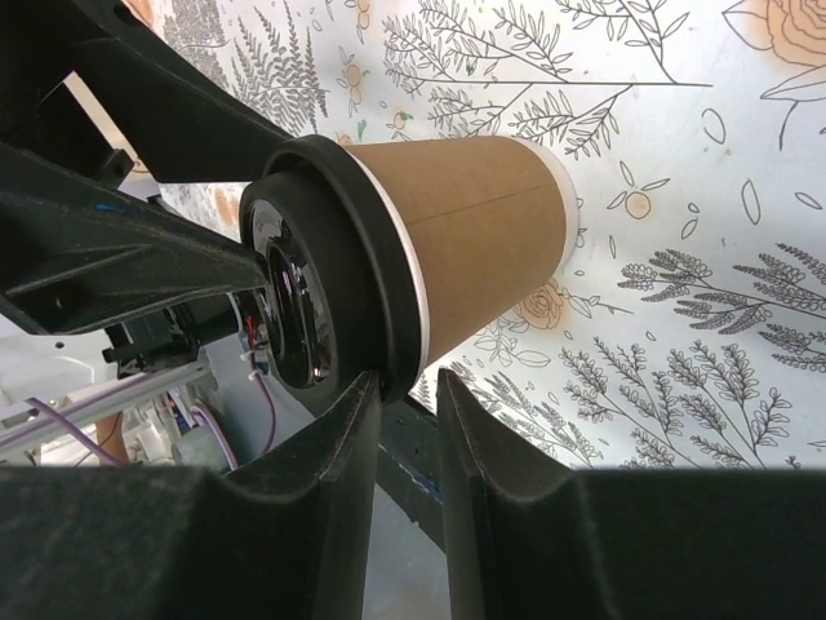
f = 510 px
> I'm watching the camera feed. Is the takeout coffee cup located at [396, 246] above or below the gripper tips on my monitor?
Above
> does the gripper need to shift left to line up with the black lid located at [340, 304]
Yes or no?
Yes
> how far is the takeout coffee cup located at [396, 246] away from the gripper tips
4.1 centimetres
